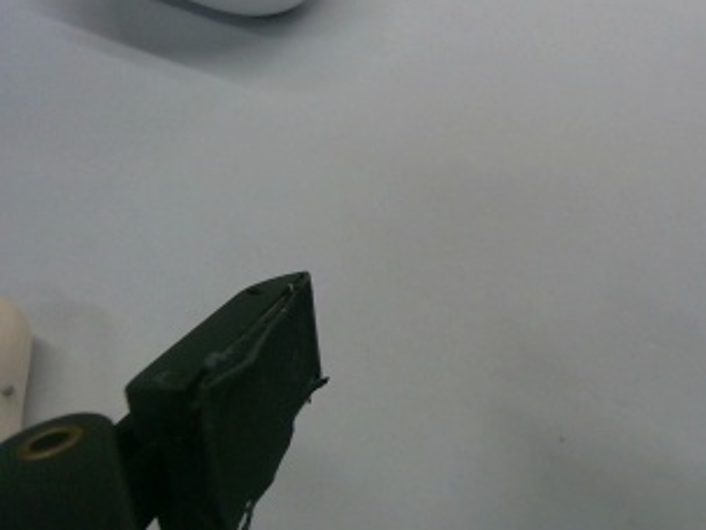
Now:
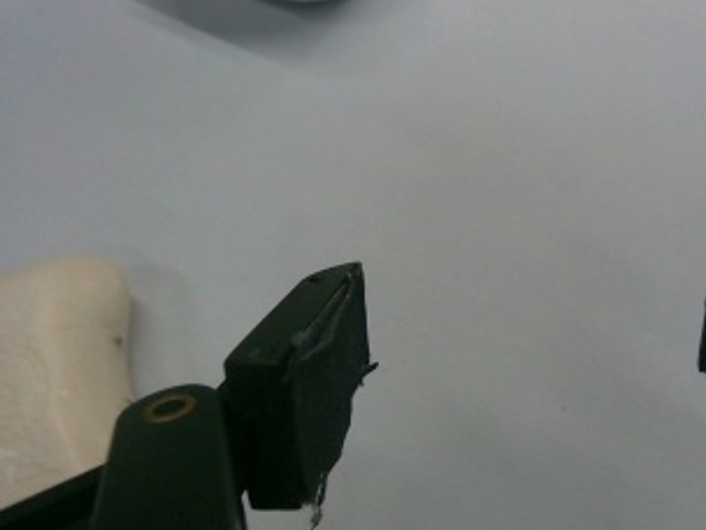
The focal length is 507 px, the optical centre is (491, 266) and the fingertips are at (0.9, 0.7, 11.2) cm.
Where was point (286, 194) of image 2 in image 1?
[231, 214]
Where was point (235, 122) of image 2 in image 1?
[175, 141]
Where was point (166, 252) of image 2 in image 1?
[84, 285]
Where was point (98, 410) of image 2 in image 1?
out of view
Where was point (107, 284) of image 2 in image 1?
[3, 324]
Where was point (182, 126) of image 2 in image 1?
[114, 149]
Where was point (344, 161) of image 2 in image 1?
[298, 177]
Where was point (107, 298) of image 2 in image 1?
[1, 340]
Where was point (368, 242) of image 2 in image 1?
[325, 262]
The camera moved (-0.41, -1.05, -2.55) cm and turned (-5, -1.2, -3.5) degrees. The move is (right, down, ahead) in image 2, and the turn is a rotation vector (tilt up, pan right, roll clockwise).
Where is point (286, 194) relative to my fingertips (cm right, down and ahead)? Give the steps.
In image 1: (231, 214)
Lens distortion: small
Corrected for the turn = (231, 214) rotated by (5, 1.2, 3.5) degrees = (246, 154)
Shift in x = 246 - 286 = -40 px
Pixels from centre = 246 - 491 = -245 px
Depth = (focal length * move right - pixels from centre * move ahead) / shift = (507 * (-0.41) - (-245) * (-2.55)) / (-40) = (-207.87 - 624.75) / (-40) = -832.62 / (-40) = 20.8 cm
Right of the camera = (x - centre x) * depth / focal length = (286 - 491) * 20.8 / 507 = -8.4 cm
Down from the camera = (y - centre y) * depth / focal length = (194 - 266) * 20.8 / 507 = -3.0 cm
Offset = (right, down, depth) - fingertips = (-8.4, -3.0, 20.8) - (0.9, 0.7, 11.2) = (-9.3, -3.7, 9.6) cm
Would closing now pinch that exact spot? no
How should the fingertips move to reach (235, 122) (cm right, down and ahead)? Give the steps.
In image 1: (175, 141)
Lens distortion: small
Corrected for the turn = (175, 141) rotated by (5, 1.2, 3.5) degrees = (191, 76)
Shift in y = 76 - 122 = -46 px
Pixels from centre = 76 - 266 = -190 px
Depth = (focal length * move down - pixels from centre * move ahead) / shift = (507 * (-1.05) - (-190) * (-2.55)) / (-46) = (-532.35 - 484.5) / (-46) = -1016.85 / (-46) = 22.1 cm
Right of the camera = (x - centre x) * depth / focal length = (235 - 491) * 22.1 / 507 = -11.2 cm
Down from the camera = (y - centre y) * depth / focal length = (122 - 266) * 22.1 / 507 = -6.3 cm
Offset = (right, down, depth) - fingertips = (-11.2, -6.3, 22.1) - (0.9, 0.7, 11.2) = (-12.1, -7.0, 10.9) cm
Would closing now pinch that exact spot? no
